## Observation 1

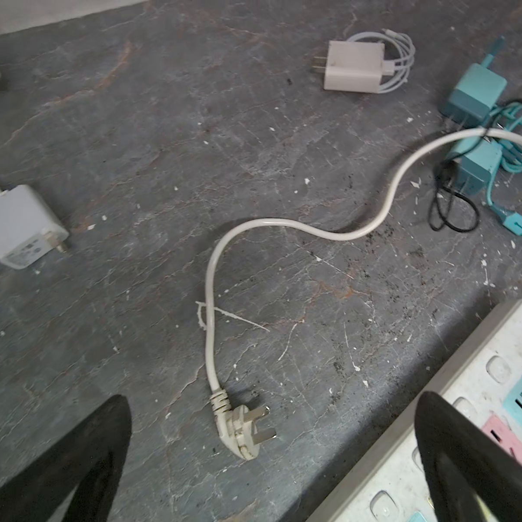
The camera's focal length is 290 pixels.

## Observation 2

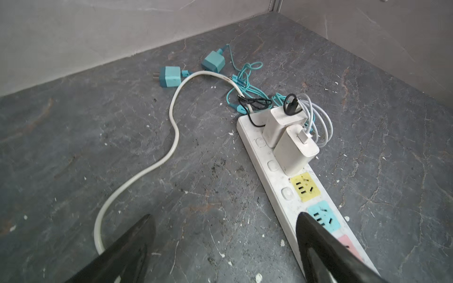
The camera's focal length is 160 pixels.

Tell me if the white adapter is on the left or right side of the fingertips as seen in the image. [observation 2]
right
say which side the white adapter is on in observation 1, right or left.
left
